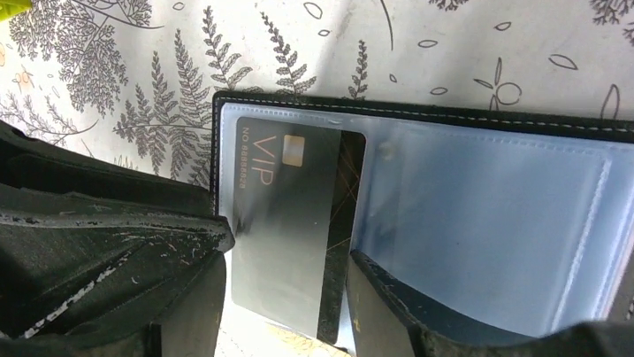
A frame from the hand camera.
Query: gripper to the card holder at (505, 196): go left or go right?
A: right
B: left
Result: A
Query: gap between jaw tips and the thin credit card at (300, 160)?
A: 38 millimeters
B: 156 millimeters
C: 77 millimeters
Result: A
